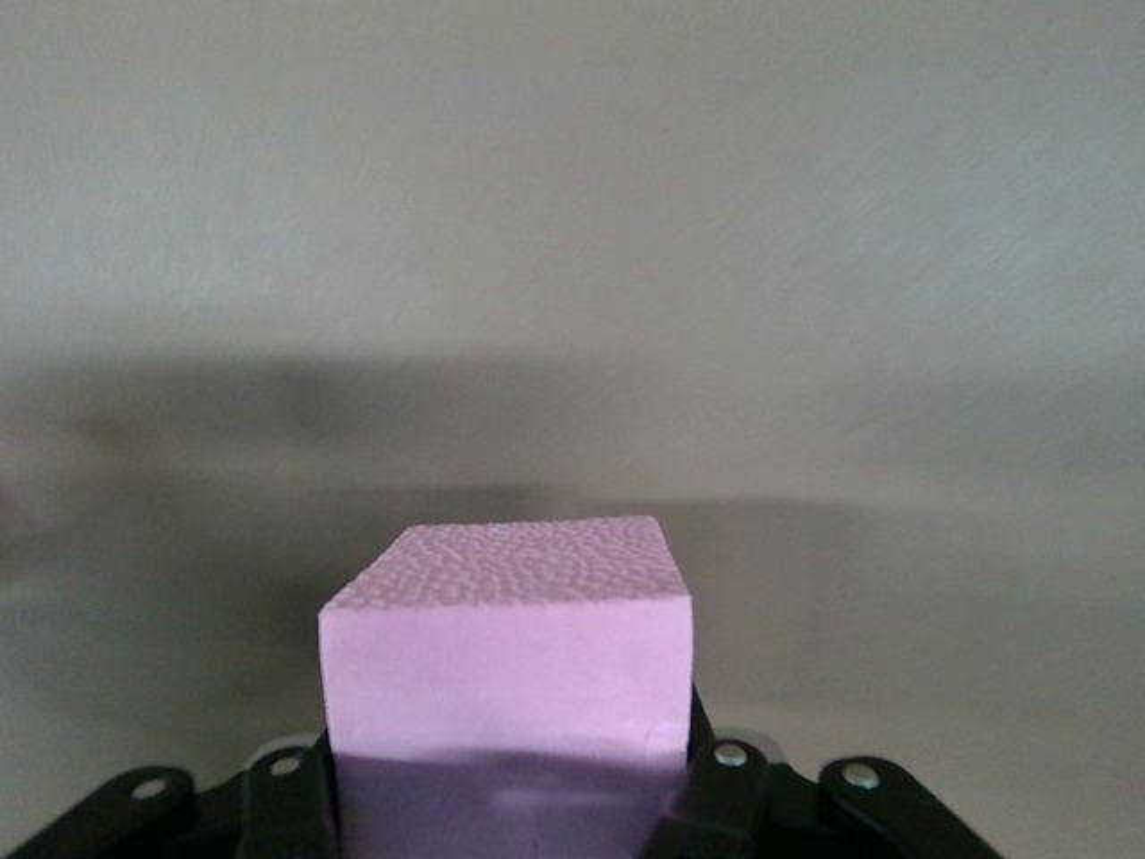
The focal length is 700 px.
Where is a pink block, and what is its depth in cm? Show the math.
Position in the image: (507, 663)
Edge pixels: (324, 688), (689, 688)
Span in pixels = 689 - 324 = 365 px
Actual span ≈ 6.0 cm
Depth = focal length * actual span / span in pixels = 700 * 6.0 / 365 = 11.5 cm
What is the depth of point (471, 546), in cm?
14.6
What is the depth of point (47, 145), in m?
0.237
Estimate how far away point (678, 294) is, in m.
0.217
